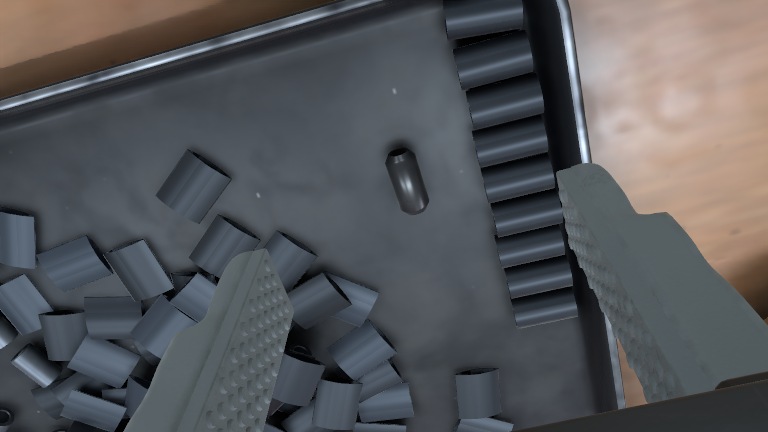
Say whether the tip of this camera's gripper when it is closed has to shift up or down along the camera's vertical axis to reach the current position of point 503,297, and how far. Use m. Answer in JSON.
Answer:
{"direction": "down", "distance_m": 0.033}

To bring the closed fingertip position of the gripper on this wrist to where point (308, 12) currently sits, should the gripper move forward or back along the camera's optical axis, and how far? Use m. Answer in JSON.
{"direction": "forward", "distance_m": 0.077}

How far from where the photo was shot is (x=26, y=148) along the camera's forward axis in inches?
11.01

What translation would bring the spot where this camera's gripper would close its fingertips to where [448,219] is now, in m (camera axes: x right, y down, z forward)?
(0.022, -0.005, 0.138)

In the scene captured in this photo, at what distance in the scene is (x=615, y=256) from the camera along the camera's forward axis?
10.7cm

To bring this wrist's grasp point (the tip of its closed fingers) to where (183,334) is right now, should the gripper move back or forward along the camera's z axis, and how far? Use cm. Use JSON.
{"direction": "back", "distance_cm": 2.6}

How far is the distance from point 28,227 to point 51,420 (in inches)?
5.01

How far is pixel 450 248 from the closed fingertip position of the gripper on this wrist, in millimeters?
147

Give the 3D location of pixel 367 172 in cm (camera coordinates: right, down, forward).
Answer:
(-0.7, -2.0, 28.1)

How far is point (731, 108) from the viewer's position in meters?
0.267

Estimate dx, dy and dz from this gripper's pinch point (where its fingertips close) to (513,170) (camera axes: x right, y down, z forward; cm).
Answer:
(4.7, -2.7, 11.4)

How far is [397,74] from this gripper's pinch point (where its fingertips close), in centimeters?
12.7

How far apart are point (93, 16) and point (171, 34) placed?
3.2cm

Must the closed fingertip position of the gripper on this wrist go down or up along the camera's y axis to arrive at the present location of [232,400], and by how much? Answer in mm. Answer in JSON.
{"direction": "down", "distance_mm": 27}

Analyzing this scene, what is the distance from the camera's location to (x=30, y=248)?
299mm

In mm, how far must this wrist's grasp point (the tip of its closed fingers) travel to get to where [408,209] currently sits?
122

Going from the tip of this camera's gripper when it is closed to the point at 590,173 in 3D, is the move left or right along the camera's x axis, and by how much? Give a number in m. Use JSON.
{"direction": "right", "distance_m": 0.037}

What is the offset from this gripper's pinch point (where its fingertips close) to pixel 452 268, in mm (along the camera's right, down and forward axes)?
(25, 18, 150)

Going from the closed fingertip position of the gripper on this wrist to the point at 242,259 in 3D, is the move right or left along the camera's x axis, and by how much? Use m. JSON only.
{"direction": "left", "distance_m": 0.042}
